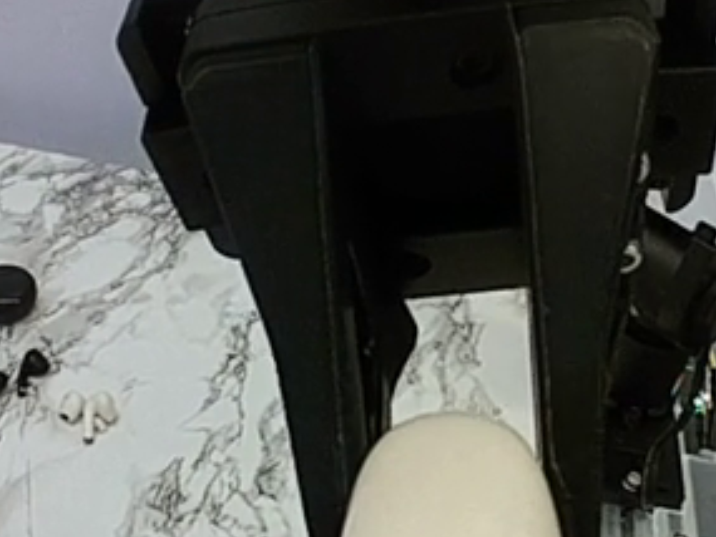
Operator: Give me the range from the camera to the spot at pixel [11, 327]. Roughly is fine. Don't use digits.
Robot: Fifty-three centimetres.
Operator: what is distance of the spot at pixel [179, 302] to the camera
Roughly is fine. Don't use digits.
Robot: Fifty-seven centimetres.
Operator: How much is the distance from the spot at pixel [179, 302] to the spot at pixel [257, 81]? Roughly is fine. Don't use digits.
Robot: Forty-seven centimetres.
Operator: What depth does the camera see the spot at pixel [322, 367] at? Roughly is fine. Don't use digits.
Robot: Eleven centimetres.
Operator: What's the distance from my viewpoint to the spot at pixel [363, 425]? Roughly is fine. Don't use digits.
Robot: Eleven centimetres.
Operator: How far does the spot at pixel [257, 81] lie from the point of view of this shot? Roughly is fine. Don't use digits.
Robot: Twelve centimetres.
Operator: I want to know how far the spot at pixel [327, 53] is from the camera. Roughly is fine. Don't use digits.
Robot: Twelve centimetres.
